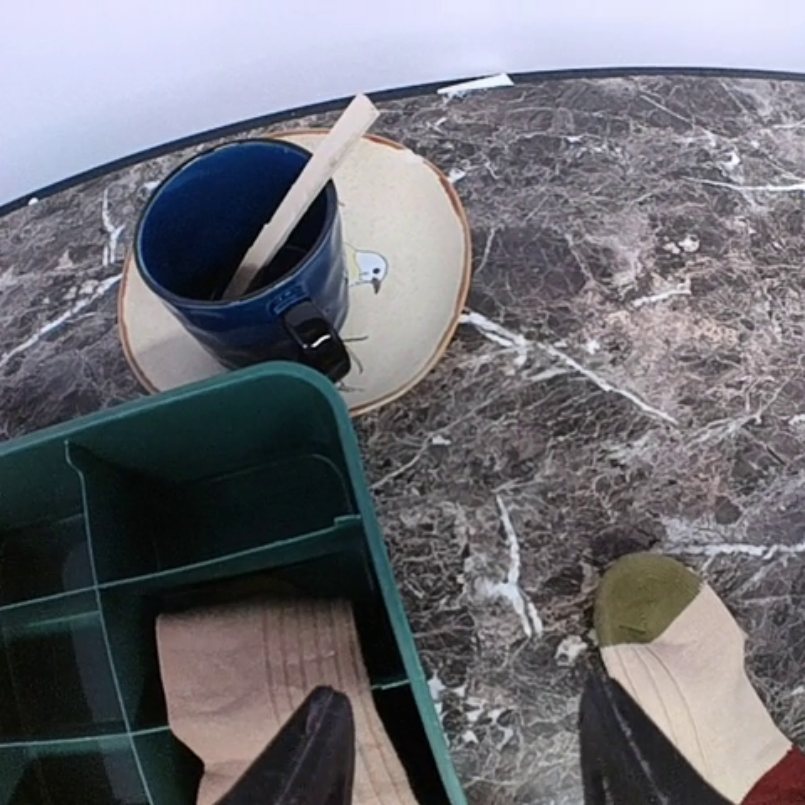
Input: right or left: where does the green tray at (74, 529) have to go to get to the sock at (671, 641)?
Output: Right
Input: Are the parallel jaws to the left of the blue cup at (202, 218)? (yes/no)
Output: No
Input: In the wrist camera image, does the beige saucer at (403, 213) need to be moved right or left to be at the green tray at (74, 529)?
Output: Left
Input: To reach the sock at (671, 641) in this image, which way should the beige saucer at (403, 213) go vertically?
Output: Down
Input: In the image, should the blue cup at (202, 218) move up or down to reach the green tray at (74, 529)?
Output: Down
